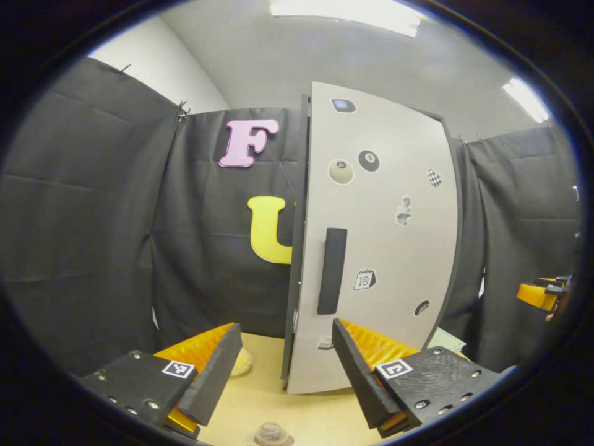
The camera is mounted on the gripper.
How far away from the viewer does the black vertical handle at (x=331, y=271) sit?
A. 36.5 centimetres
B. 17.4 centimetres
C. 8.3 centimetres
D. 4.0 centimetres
A
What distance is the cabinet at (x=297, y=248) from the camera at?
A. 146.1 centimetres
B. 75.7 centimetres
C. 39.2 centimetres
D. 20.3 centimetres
C
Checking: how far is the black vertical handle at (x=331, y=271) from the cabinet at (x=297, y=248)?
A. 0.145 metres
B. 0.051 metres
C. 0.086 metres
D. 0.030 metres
C
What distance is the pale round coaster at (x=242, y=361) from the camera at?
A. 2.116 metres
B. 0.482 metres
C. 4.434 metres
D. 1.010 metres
B
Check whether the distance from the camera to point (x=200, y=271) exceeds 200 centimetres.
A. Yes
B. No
B
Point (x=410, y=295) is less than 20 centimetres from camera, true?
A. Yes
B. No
B
